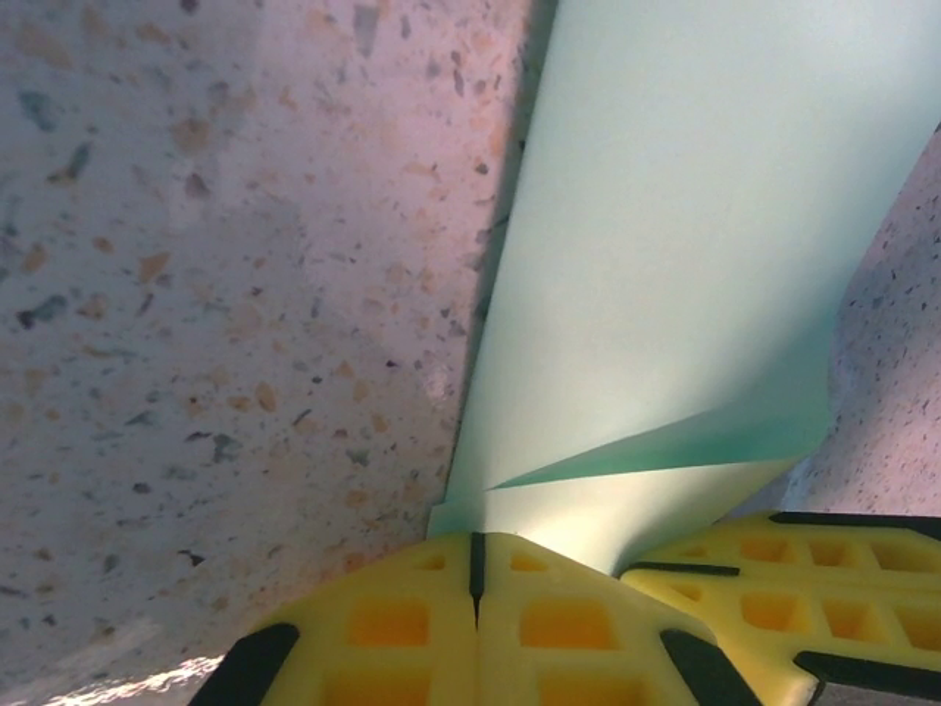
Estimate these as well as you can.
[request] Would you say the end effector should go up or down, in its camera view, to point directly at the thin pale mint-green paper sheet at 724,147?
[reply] up
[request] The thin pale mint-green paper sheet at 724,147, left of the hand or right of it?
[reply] right
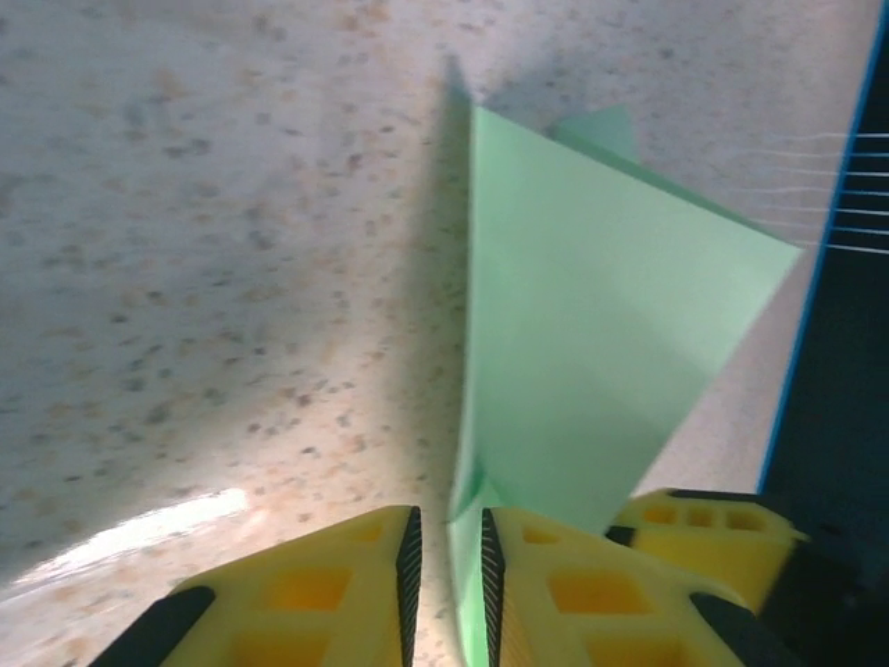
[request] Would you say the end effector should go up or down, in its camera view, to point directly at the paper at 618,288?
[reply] up
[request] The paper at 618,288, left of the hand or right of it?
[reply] right
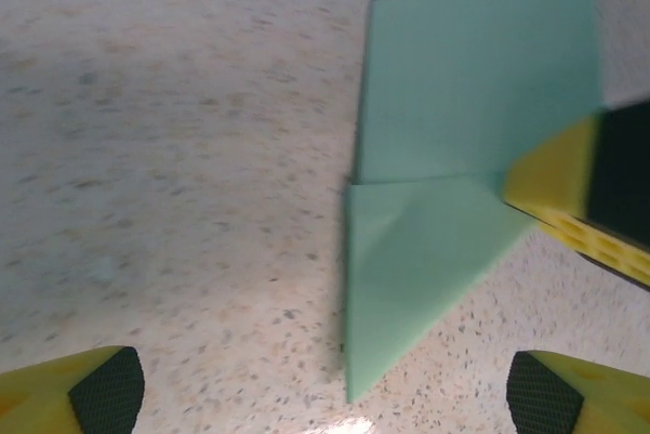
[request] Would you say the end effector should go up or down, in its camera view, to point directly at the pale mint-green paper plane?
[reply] up
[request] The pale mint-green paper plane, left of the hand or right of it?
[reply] right
